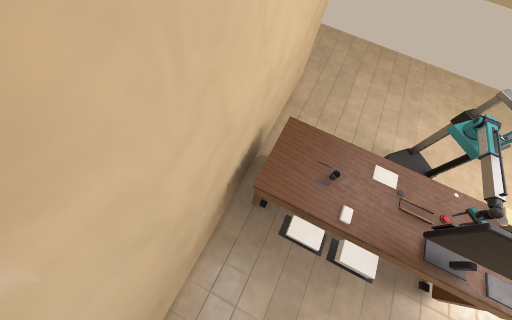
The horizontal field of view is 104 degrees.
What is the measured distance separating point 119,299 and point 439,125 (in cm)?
456.8

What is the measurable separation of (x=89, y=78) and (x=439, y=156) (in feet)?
13.54

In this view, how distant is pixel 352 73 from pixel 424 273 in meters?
3.33

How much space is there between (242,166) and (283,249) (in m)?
1.07

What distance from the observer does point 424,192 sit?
6.050ft

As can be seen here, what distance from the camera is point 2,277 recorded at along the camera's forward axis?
1.236 ft

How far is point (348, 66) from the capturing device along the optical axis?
3.82 metres

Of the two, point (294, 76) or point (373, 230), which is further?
point (294, 76)

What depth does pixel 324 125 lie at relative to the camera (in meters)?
3.15

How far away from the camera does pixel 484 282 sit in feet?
5.09

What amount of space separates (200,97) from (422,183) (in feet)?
7.02

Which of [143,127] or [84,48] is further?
[143,127]

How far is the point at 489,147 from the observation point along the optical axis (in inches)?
63.54

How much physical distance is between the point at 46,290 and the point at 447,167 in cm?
330.2

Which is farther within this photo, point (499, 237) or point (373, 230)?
point (373, 230)

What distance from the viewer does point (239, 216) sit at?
7.992 feet

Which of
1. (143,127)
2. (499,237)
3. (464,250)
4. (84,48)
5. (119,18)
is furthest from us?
(464,250)

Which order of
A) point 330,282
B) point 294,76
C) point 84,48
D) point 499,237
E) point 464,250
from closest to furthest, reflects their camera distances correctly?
1. point 84,48
2. point 499,237
3. point 464,250
4. point 330,282
5. point 294,76

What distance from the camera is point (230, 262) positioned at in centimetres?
221.3

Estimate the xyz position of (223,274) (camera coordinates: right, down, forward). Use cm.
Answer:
(-34.7, 122.2, 215.8)

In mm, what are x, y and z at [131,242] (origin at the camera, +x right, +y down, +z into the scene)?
(-463, 307, 752)

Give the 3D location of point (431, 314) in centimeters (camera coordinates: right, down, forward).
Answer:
(188.0, 165.5, 216.6)

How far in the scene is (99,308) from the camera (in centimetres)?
75.3
